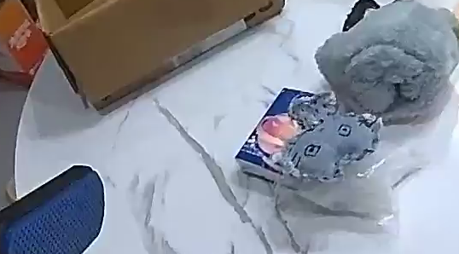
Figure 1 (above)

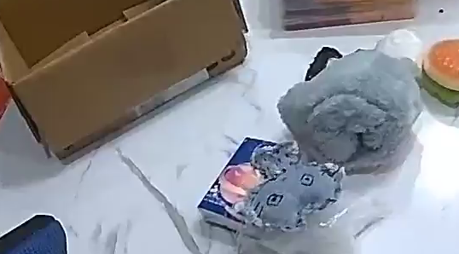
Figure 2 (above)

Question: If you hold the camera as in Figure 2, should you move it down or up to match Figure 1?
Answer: down

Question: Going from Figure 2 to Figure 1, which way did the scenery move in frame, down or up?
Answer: up

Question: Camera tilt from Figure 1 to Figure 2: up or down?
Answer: up

